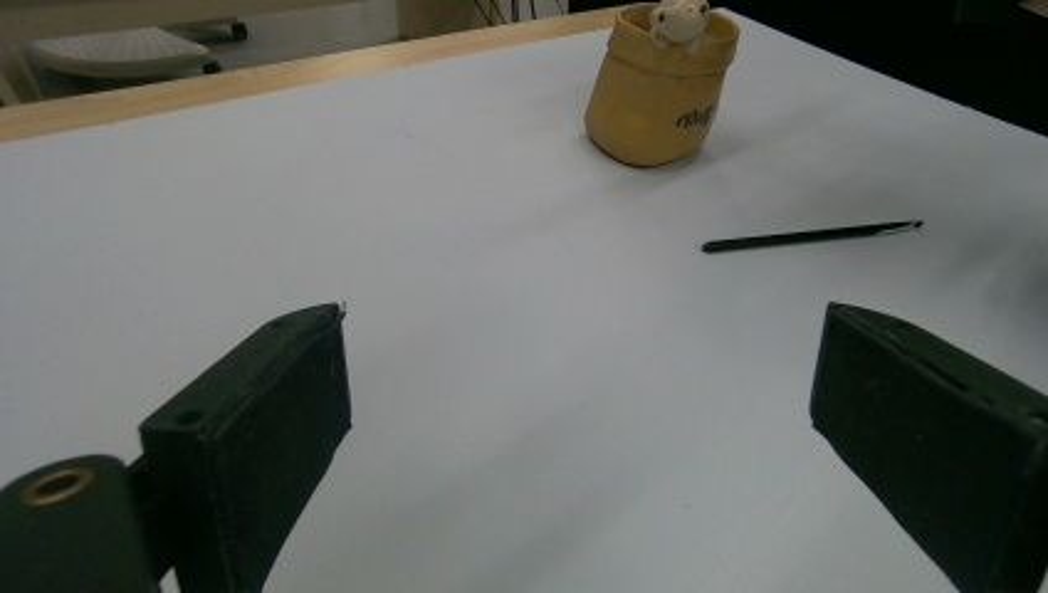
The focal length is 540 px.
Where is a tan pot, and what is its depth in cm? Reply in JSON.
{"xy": [656, 90], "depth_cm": 30.8}
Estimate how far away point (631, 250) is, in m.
0.28
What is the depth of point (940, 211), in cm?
33.7
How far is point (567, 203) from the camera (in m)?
0.31
